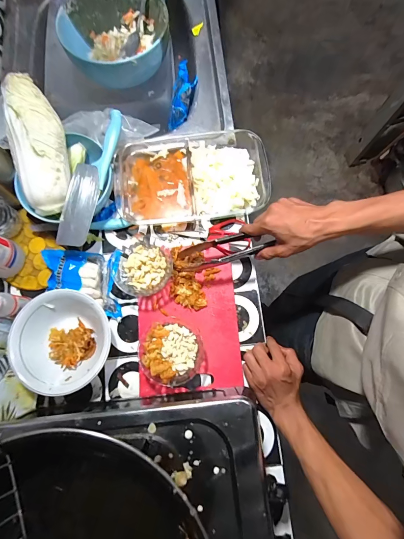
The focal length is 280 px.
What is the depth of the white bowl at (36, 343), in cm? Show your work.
Edges: (58, 289), (58, 396)
Actual size ≈ 19.0 cm
Size in pixels = 396 − 289 = 107 px
Depth = focal length × actual size / size in pixels = 280 × 19.0 / 107 = 49.7 cm
